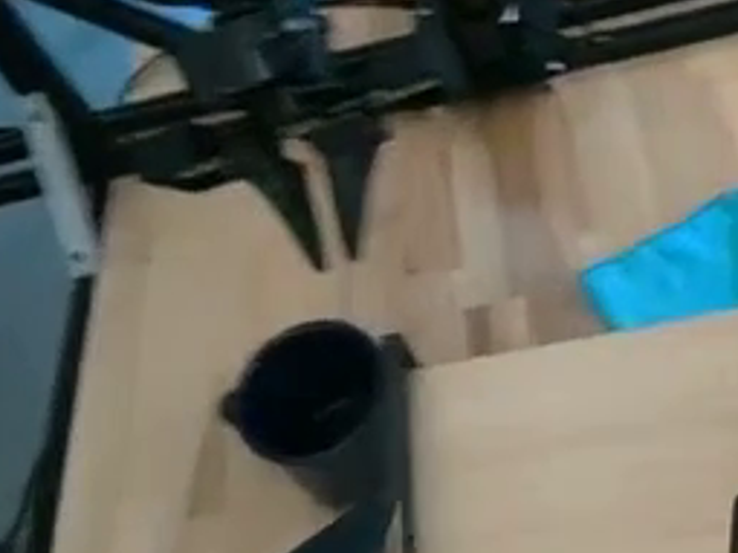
Question: between the surface at (464, 525) and the surface at (73, 123) which is further from camera
Answer: The surface at (73, 123) is further away.

Question: Can you tell how far the surface at (128, 484) is from the camera?
Answer: The depth is 69.7 cm.

Question: Guess how far the surface at (238, 293) is from the lens.
Answer: Roughly 77.5 cm.

Question: In terms of depth, which comes first from the camera: the surface at (137, 276) or the surface at (481, 447)?
Answer: It's the surface at (481, 447).

